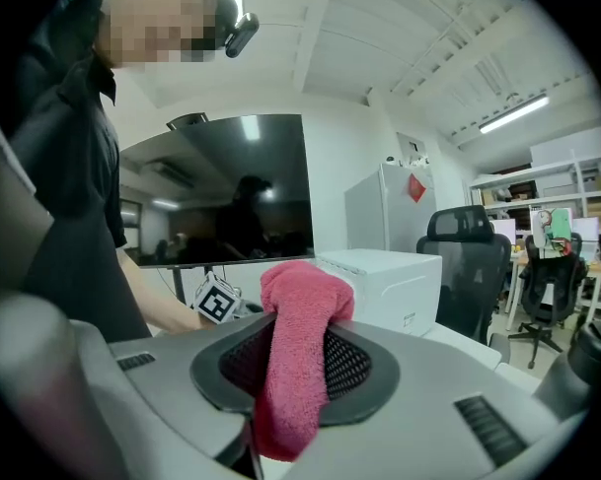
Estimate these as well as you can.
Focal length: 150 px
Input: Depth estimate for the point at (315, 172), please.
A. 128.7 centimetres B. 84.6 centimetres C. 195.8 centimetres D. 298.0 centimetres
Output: A
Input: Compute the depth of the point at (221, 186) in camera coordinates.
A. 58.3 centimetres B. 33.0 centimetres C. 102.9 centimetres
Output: A
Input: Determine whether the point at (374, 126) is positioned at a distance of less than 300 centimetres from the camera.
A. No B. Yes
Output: B
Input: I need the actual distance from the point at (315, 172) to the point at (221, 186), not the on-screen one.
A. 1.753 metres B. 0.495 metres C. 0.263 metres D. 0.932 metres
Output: D
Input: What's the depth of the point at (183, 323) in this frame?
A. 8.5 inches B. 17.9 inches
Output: A
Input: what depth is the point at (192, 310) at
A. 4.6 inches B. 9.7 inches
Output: B
